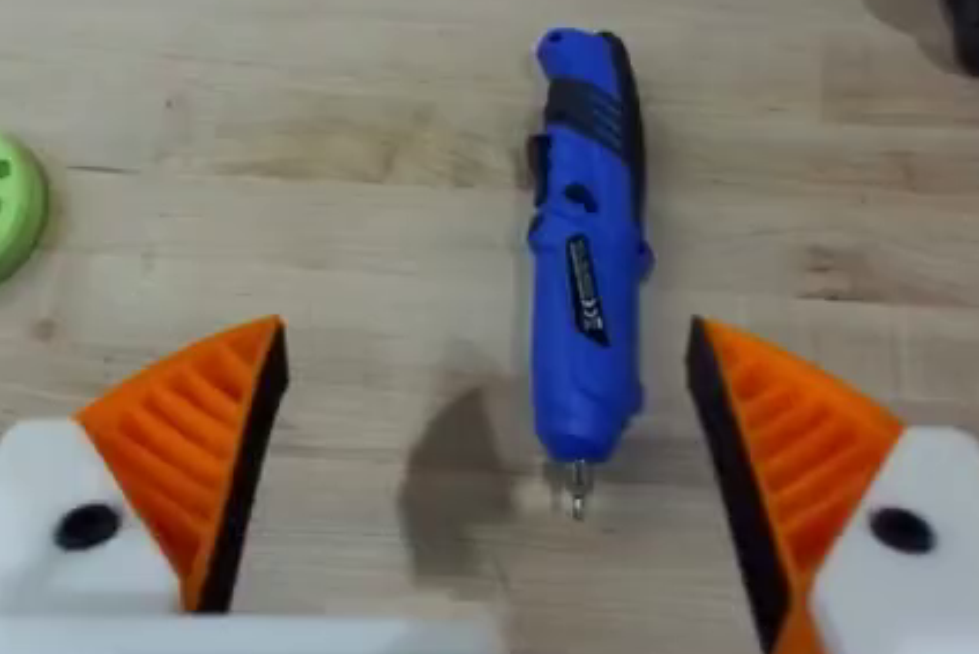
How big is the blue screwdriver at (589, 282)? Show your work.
Actual size ~ 20.2 cm
Endpoints: (585, 32), (593, 465)
Size in pixels = sqrt((593 - 585)**2 + (465 - 32)**2) = 433 px
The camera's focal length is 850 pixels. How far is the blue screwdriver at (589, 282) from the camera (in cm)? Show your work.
Distance = focal length * actual size / size in pixels = 850 * 20.2 / 433 = 39.7 cm
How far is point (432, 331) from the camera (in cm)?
41.0
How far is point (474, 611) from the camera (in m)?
0.380
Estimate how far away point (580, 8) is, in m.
0.447
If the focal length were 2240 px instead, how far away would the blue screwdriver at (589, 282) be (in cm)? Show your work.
Distance = focal length * actual size / size in pixels = 2240 * 20.2 / 433 = 104.5 cm
